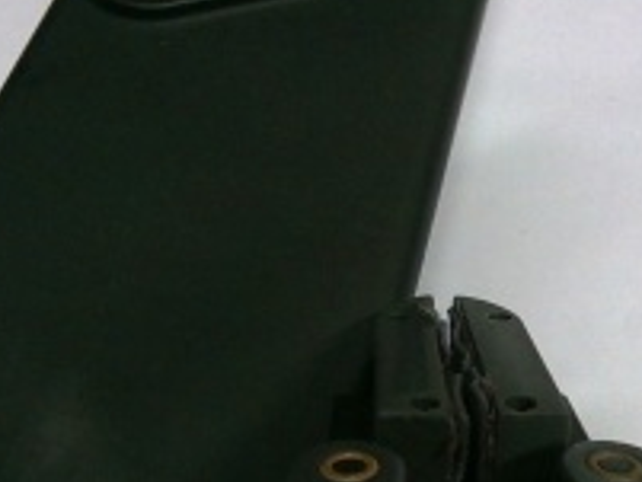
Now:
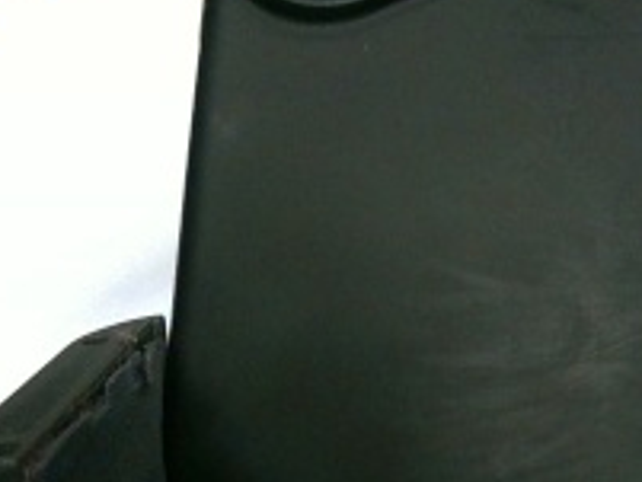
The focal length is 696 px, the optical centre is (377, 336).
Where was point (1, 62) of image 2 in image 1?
out of view
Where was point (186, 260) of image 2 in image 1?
moved
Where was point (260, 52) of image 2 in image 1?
moved
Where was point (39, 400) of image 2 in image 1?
on the gripper
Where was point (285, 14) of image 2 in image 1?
moved
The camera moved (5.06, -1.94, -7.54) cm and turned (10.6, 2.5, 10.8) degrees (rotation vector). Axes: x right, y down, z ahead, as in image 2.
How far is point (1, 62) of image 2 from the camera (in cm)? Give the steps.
In image 1: out of view, so can't triangulate
Estimated depth ≈ 28.7 cm
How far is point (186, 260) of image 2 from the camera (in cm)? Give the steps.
In image 1: it moved, so can't triangulate
Estimated depth ≈ 10.7 cm
